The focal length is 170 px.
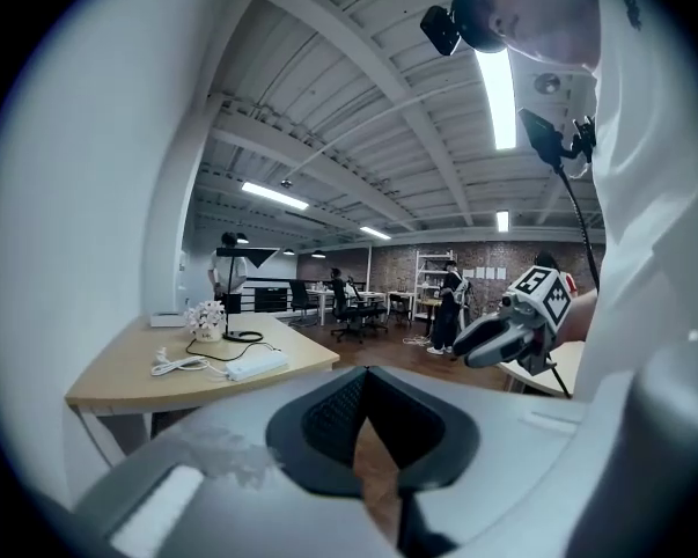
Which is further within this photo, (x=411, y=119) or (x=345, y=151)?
(x=345, y=151)

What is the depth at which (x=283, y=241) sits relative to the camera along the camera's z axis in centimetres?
538.3

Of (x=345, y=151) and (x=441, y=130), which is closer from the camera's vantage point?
(x=441, y=130)

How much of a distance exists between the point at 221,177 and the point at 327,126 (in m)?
2.518

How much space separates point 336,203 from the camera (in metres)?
3.888

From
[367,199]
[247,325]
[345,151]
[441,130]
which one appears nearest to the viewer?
[247,325]

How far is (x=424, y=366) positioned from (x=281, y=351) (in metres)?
2.021

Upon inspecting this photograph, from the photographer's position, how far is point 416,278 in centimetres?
441.7

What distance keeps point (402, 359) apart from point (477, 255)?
10.774 feet

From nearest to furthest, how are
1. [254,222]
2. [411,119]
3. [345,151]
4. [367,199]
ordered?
[411,119]
[345,151]
[367,199]
[254,222]

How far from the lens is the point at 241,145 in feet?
5.432

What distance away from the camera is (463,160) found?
1.920m

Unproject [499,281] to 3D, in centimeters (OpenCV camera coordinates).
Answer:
(351.9, 8.3, 330.2)

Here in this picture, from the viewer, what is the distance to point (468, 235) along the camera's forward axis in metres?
3.766

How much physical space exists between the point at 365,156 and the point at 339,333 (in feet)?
9.894

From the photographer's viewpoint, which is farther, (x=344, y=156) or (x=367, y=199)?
(x=367, y=199)

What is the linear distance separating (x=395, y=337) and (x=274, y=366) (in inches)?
113.18

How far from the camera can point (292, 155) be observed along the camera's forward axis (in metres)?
1.963

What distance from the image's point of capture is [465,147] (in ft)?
5.516

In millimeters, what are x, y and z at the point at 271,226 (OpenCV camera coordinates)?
(-2307, -1551, 4854)

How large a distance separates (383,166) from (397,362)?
116.96 inches

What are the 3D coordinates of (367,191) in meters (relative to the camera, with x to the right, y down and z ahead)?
(0.332, -1.622, 3.013)

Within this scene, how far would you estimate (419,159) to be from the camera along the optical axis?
2.160 m
